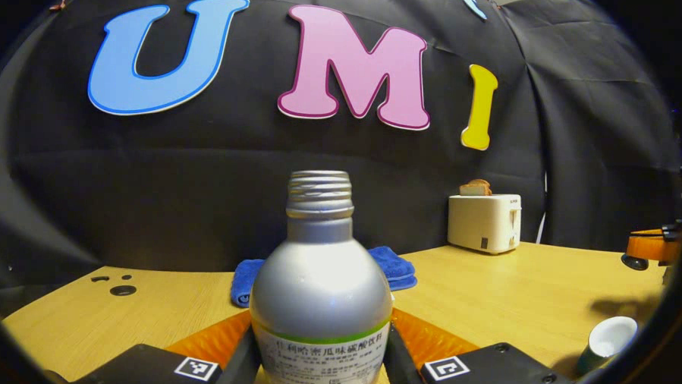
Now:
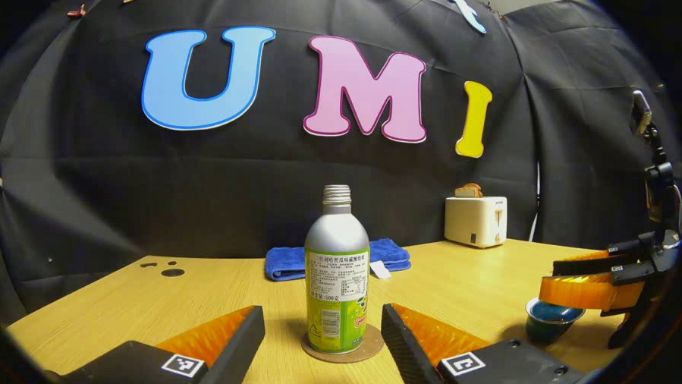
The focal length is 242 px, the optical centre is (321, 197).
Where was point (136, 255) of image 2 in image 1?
[91, 266]
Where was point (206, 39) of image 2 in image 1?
[168, 13]
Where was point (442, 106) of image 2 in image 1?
[446, 90]
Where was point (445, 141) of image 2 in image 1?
[449, 130]
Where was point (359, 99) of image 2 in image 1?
[349, 75]
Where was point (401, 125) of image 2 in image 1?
[400, 108]
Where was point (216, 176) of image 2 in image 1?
[170, 171]
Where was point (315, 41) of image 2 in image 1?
[296, 9]
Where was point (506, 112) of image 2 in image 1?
[511, 102]
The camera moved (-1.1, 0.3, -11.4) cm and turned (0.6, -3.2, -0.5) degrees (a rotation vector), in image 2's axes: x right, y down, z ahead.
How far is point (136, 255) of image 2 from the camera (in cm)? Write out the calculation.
Match in image 1: (91, 266)
Lens distortion: too large to triangulate
Estimated depth: about 45.0 cm
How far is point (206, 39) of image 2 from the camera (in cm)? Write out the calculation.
Match in image 1: (168, 13)
Lens distortion: too large to triangulate
Estimated depth: about 39.4 cm
